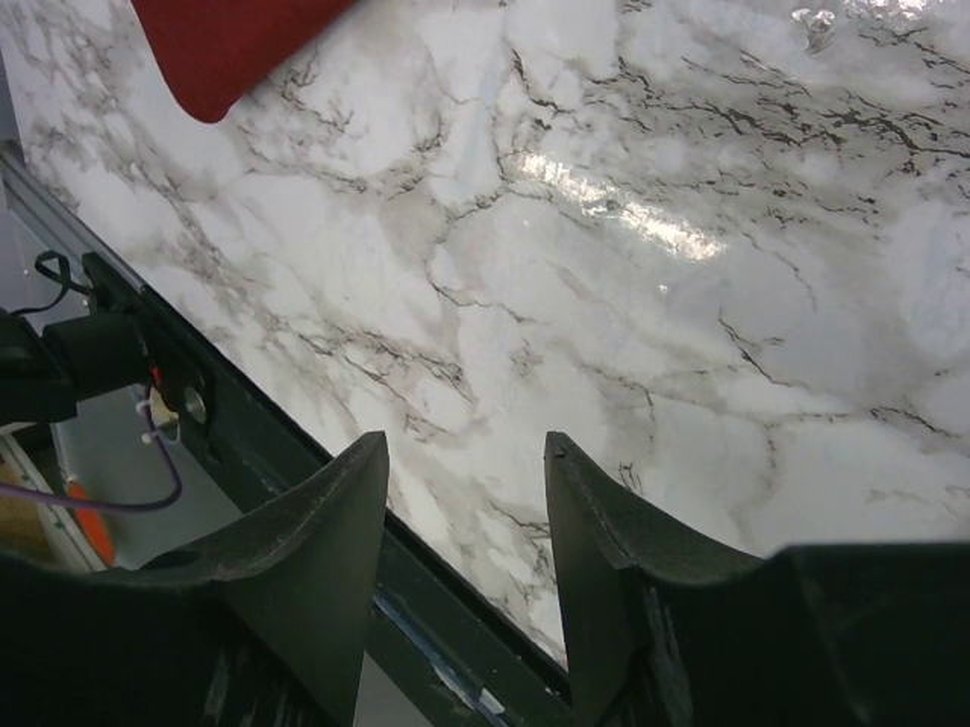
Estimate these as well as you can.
The gripper's remaining advance to be level with the dark red napkin at pixel x=214, y=46 is 21.8 cm.
Seen from the wrist camera, the dark red napkin at pixel x=214, y=46 is offset from the fingertips by 12.3 cm to the left.
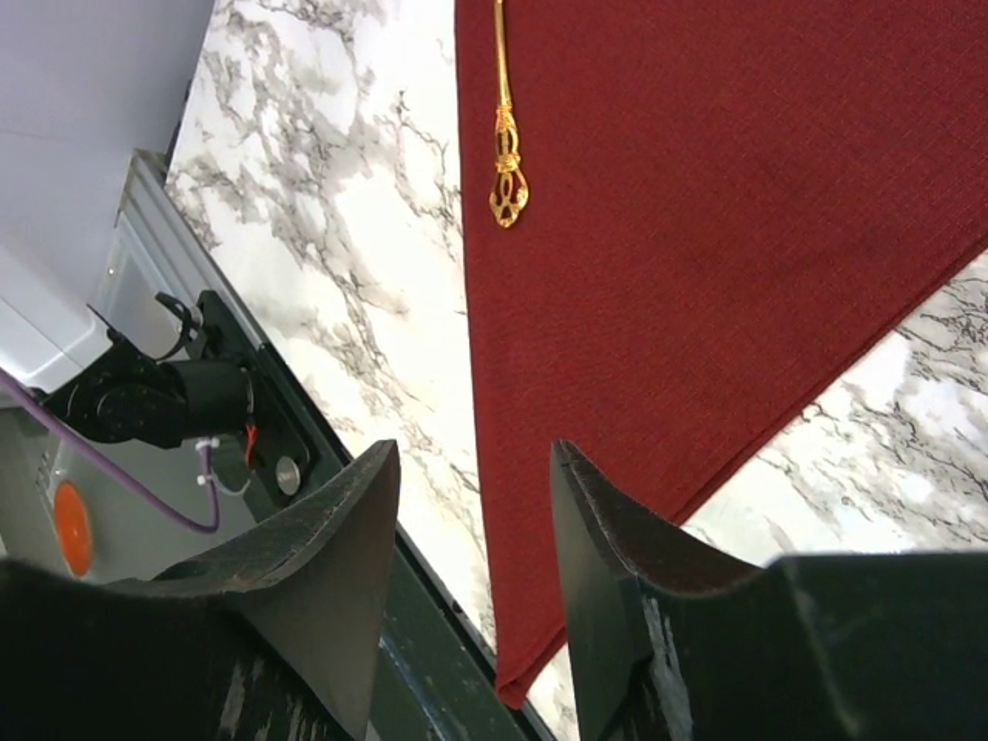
The gripper's remaining advance to be level with the cloth at pixel x=757, y=176 is 14.1 cm.
Seen from the wrist camera, the gold utensil at pixel x=510, y=196 is offset from the fingertips by 1.4 cm to the right.
